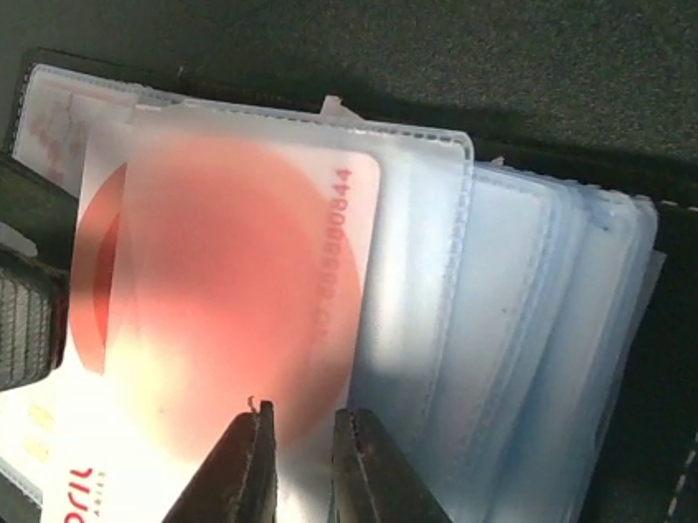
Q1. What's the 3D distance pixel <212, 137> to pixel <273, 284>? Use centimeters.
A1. 2.7 cm

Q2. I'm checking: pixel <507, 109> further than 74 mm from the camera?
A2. yep

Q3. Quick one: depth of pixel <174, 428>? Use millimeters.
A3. 112 mm

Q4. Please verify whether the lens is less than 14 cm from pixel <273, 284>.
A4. yep

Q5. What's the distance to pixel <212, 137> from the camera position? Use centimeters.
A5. 10.5 cm

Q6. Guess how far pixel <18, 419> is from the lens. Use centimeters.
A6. 13.9 cm

